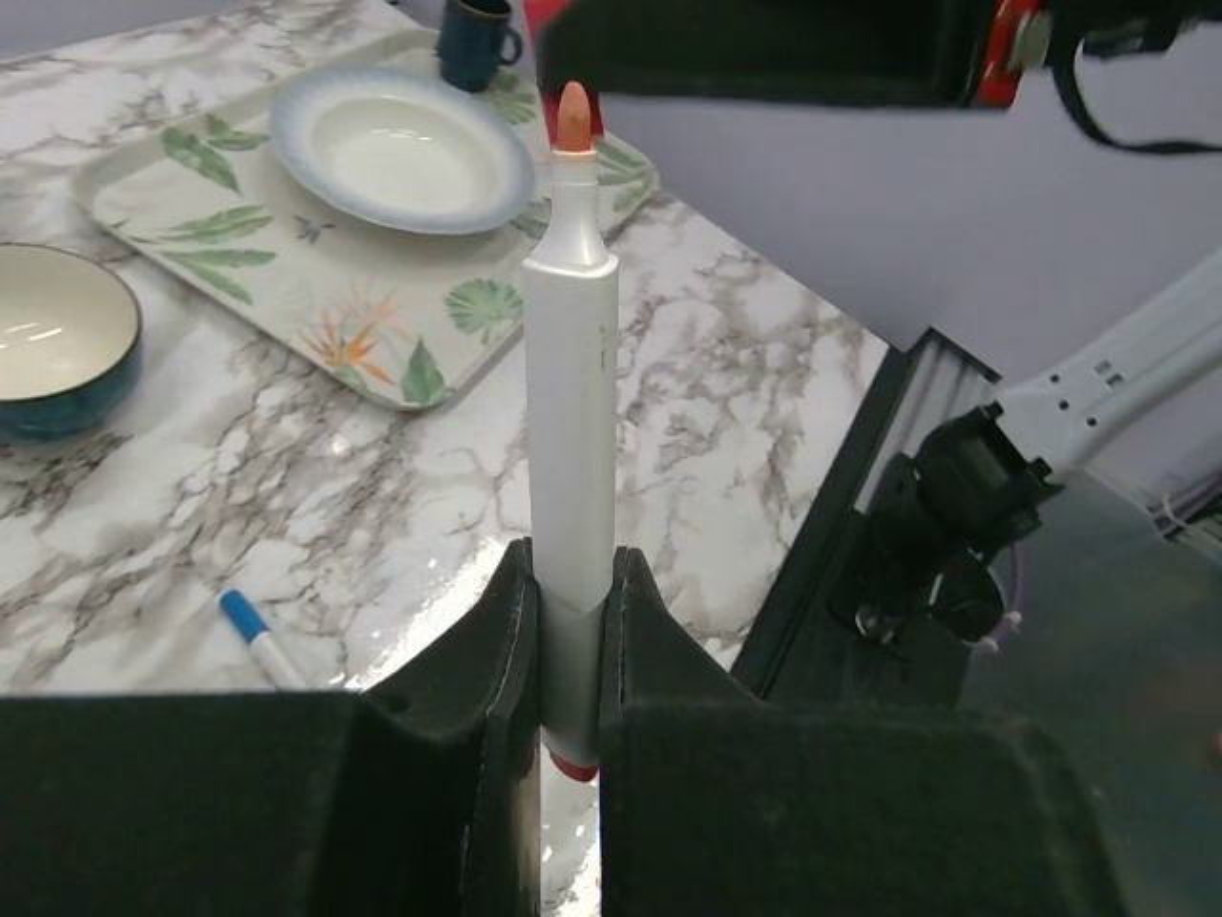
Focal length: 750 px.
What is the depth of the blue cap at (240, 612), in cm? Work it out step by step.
Physical size ≈ 2.8 cm
Endpoints: (227, 593), (257, 635)
Size in pixels = √((257 - 227)² + (635 - 593)²) = 52 px
Distance from the camera = focal length × physical size / size in pixels = 750 × 2.8 / 52 = 40.4 cm
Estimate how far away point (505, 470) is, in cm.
51.4
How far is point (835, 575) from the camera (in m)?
0.56
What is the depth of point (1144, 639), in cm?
64.4
